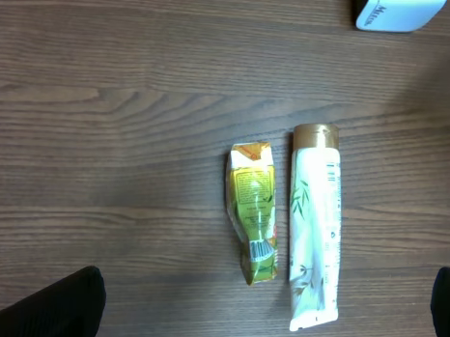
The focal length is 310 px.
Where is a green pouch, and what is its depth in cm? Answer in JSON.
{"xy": [254, 209], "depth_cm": 28.6}
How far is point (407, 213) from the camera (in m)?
0.38
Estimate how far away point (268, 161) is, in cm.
29.2
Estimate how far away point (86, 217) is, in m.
0.32
